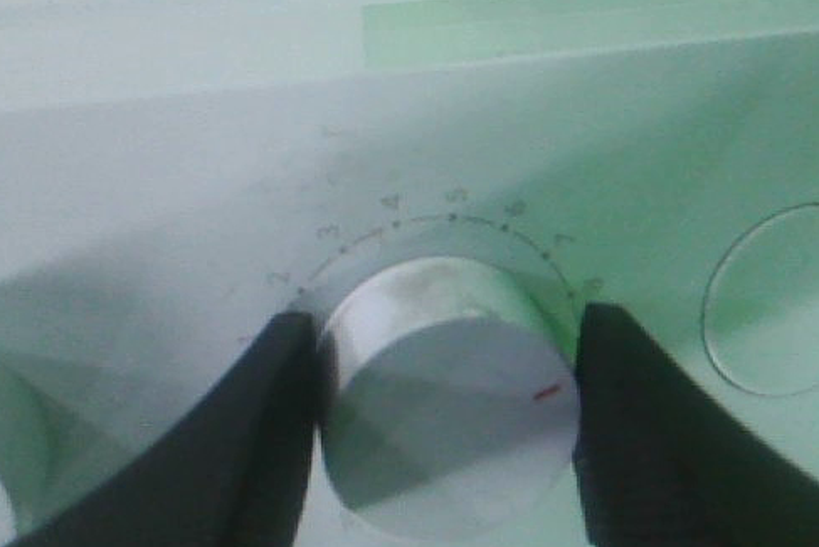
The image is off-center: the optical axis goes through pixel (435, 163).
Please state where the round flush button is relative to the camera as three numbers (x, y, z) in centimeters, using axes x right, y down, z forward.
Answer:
(5.8, 2.2, 13.4)
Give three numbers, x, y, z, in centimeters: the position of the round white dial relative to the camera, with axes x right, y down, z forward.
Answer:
(0.0, 3.3, 11.0)
